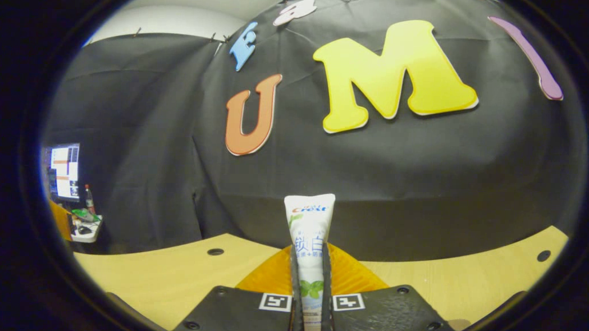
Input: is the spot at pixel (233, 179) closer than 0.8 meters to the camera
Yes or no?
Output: yes
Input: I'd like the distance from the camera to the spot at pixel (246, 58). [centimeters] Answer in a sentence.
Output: Relative to the camera, the spot at pixel (246, 58) sits at a depth of 68 centimeters.
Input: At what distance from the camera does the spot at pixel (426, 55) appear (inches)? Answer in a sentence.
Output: The distance from the camera to the spot at pixel (426, 55) is 10 inches.
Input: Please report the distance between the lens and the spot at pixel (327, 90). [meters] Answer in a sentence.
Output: The spot at pixel (327, 90) appears at a camera distance of 0.41 meters.
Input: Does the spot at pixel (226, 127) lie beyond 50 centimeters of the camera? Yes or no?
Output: yes
